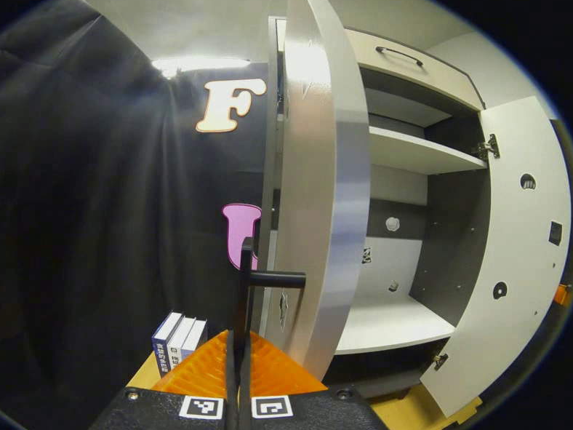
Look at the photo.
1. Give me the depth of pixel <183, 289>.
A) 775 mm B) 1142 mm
A
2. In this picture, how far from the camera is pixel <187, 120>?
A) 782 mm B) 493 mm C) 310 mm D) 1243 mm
A
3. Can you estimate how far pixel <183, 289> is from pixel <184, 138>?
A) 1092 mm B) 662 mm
B
